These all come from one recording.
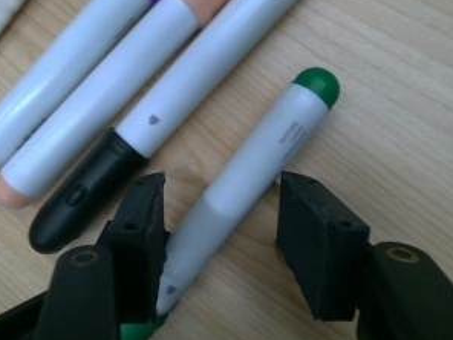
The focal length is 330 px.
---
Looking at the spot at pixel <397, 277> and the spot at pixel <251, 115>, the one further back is the spot at pixel <251, 115>.
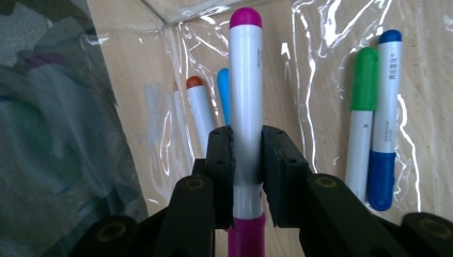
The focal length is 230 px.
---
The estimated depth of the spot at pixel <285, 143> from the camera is 86 mm.
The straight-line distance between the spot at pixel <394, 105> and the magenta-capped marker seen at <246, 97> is 136 mm.
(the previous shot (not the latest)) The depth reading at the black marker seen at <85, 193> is 101 mm.
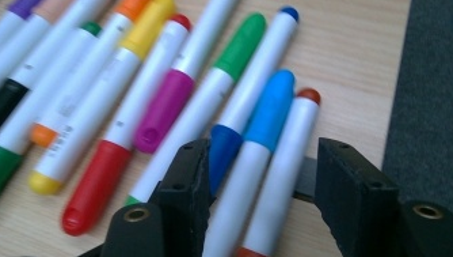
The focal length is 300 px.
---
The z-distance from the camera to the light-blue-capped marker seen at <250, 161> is 148 mm.
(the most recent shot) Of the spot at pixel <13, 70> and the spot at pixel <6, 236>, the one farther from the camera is the spot at pixel <13, 70>.
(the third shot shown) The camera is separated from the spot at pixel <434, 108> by 832 mm.
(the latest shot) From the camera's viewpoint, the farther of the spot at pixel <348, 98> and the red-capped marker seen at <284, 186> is the spot at pixel <348, 98>.
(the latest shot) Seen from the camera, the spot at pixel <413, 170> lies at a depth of 764 mm.
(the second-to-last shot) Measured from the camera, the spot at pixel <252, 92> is 98 mm away.
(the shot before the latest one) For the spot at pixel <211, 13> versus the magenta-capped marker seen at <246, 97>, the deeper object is the spot at pixel <211, 13>.
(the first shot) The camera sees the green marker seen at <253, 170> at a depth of 100 mm.
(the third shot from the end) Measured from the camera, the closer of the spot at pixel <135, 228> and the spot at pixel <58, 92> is the spot at pixel <135, 228>.
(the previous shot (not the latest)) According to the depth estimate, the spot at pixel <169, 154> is 213 mm from the camera.
